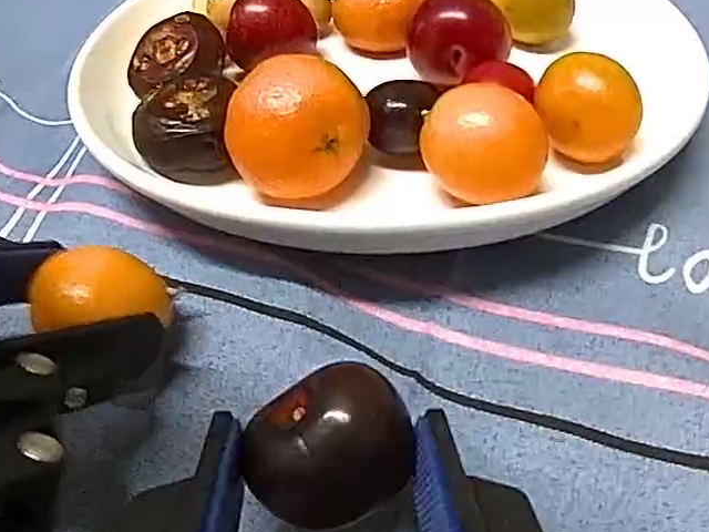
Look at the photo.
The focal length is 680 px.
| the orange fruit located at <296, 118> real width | 0.04m. |
